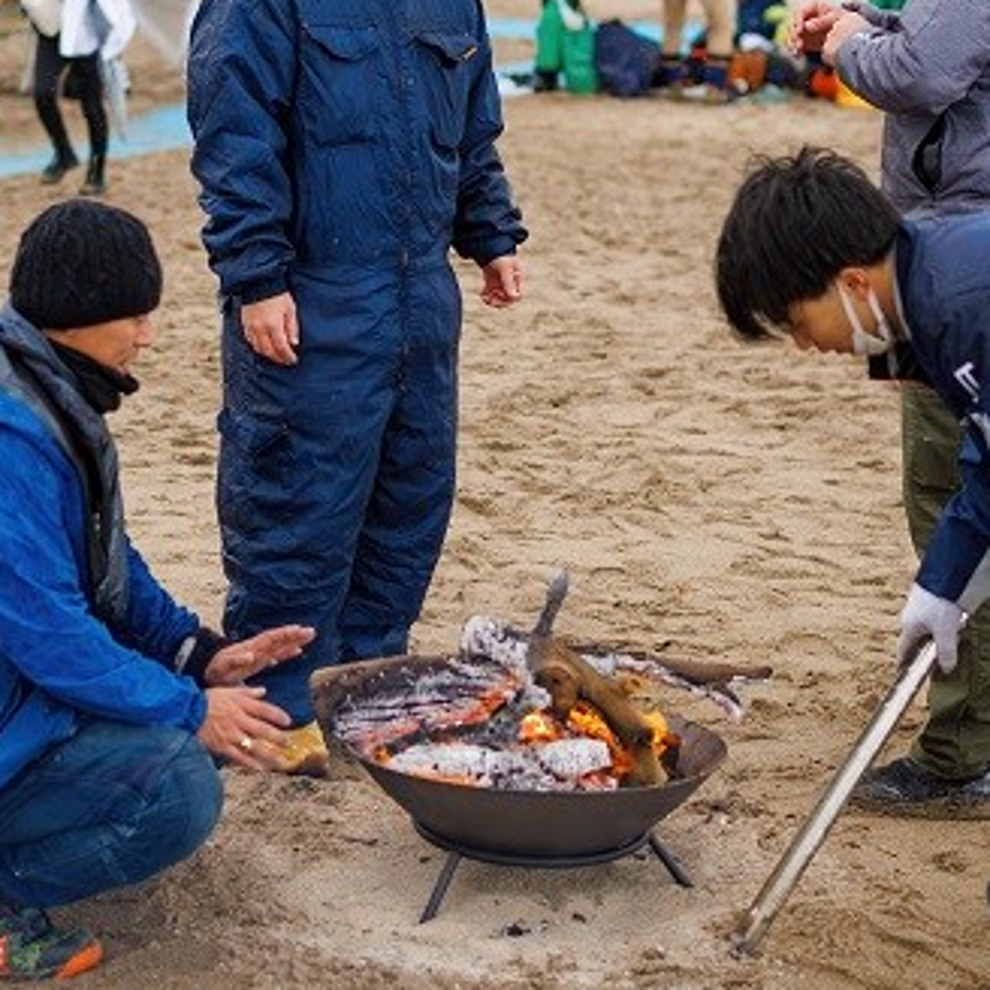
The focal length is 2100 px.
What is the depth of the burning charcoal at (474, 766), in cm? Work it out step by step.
Edges: (390, 759), (559, 786)
Actual span ≈ 30.7 cm
Apparent span = √((559 − 390)² + (786 − 759)²) = 171 px
Distance from the camera = focal length × actual span ÷ apparent span = 2100 × 30.7 ÷ 171 = 377.0 cm
